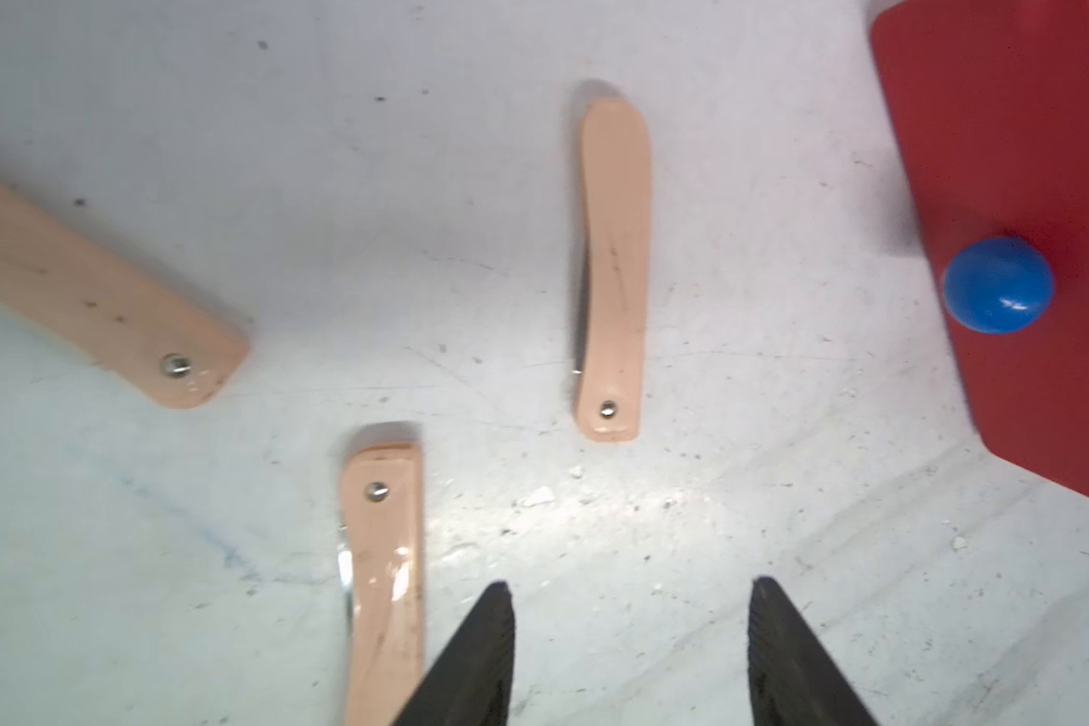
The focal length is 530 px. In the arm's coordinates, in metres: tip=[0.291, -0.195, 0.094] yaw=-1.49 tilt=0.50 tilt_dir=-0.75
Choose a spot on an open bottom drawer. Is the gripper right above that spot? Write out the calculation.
Open bottom drawer: at (1014, 155)
Spot straight below the gripper: (513, 436)
Offset right in the picture ≈ 0.148 m
Offset up in the picture ≈ 0.082 m
Picture right, in the arm's axes = (cos(yaw), sin(yaw)) = (cos(-1.49), sin(-1.49)) = (0.081, -0.997)
Picture up, in the arm's axes = (-sin(yaw), cos(yaw)) = (0.997, 0.081)
Move = offset right · picture right + offset up · picture up = 0.148 · (0.081, -0.997) + 0.082 · (0.997, 0.081) = (0.094, -0.141) m
New position = tip + move = (0.291, -0.195) + (0.094, -0.141) = (0.385, -0.336) m
Distance to move = √(0.094² + (-0.141)²) = 0.169 m
Lined up (within 0.02 m)? 0.169 ≥ 0.02, so no
